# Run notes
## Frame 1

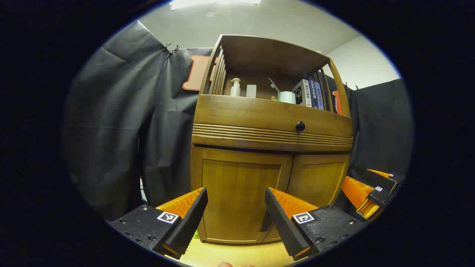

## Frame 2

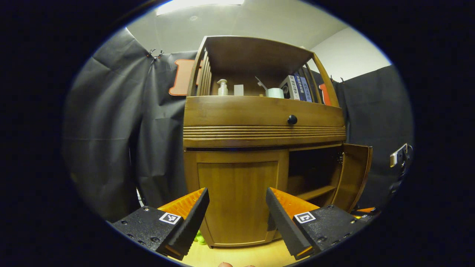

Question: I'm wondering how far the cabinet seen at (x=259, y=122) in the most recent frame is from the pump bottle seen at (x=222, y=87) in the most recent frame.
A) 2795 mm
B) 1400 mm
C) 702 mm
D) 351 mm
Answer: D)

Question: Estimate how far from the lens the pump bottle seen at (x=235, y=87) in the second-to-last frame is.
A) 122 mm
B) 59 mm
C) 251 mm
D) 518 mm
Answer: D)

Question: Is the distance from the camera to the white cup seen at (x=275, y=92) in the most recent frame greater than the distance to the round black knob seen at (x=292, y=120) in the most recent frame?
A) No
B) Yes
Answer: B)

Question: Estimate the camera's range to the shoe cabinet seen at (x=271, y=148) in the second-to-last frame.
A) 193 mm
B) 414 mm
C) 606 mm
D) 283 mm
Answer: D)

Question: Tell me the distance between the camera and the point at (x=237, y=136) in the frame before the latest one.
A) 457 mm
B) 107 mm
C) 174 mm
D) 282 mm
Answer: D)

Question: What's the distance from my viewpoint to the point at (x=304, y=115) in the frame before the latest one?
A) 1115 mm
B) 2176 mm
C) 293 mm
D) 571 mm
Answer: C)

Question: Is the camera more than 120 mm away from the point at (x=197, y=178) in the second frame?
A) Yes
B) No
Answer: A)

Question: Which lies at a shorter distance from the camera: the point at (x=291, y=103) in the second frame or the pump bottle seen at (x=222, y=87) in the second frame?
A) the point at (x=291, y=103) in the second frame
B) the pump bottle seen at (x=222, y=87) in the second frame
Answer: A)

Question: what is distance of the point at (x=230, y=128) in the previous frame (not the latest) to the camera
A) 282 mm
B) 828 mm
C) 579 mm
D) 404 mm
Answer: A)

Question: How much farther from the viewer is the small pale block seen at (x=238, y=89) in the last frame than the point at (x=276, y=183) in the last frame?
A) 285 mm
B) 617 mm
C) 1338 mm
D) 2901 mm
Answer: A)

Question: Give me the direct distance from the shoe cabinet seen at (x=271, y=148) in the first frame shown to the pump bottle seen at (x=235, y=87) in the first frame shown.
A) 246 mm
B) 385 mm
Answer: B)

